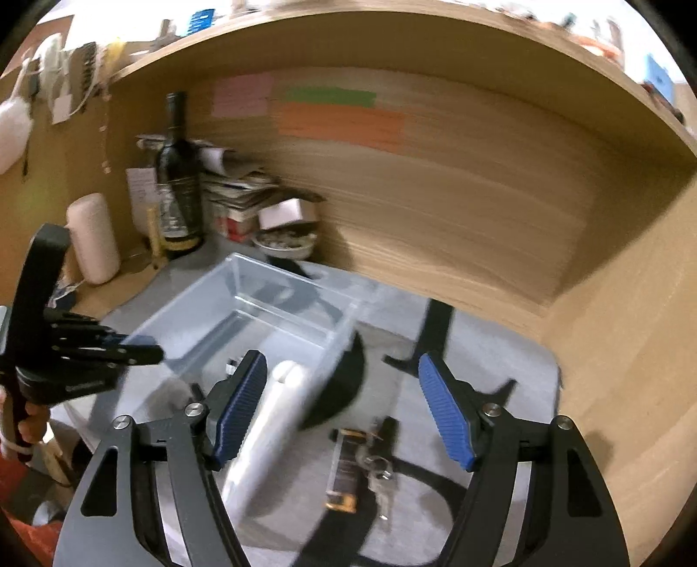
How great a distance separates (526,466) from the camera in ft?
0.607

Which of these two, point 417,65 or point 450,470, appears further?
point 417,65

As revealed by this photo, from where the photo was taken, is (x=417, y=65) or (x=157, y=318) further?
(x=417, y=65)

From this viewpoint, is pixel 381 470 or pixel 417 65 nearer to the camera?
pixel 381 470

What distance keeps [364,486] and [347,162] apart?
1.369 ft

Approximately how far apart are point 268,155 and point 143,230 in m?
0.294

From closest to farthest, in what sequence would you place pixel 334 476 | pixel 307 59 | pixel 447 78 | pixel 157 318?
1. pixel 334 476
2. pixel 157 318
3. pixel 447 78
4. pixel 307 59

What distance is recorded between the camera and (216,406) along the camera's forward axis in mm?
75

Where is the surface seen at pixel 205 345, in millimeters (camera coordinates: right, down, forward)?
(-156, 64, 277)

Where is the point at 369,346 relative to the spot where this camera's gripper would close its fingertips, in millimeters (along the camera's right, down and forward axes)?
(31, 32, 185)

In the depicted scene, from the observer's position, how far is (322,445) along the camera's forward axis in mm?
209

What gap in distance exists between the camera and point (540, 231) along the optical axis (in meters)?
0.314

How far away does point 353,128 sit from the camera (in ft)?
1.163

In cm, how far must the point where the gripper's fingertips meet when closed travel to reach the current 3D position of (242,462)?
11.9

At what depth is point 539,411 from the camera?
0.237 m

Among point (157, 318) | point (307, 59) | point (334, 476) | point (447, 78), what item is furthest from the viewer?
point (307, 59)

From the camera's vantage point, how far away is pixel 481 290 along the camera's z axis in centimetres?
40.2

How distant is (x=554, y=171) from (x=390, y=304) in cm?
31.6

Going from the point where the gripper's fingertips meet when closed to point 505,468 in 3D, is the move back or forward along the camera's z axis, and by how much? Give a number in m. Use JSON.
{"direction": "back", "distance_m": 0.081}

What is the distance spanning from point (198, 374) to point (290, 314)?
0.421ft

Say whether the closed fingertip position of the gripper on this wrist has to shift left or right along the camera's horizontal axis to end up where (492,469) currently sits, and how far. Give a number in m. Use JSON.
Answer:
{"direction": "right", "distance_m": 0.038}

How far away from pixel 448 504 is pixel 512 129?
0.436 m

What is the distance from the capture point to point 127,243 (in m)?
0.412

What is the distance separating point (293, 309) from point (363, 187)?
0.224m

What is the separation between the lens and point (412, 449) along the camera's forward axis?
8.39 inches

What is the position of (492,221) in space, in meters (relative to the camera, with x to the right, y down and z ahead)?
(0.222, -0.100, 0.343)

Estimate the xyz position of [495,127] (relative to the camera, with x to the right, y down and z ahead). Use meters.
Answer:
(0.207, -0.219, 0.272)
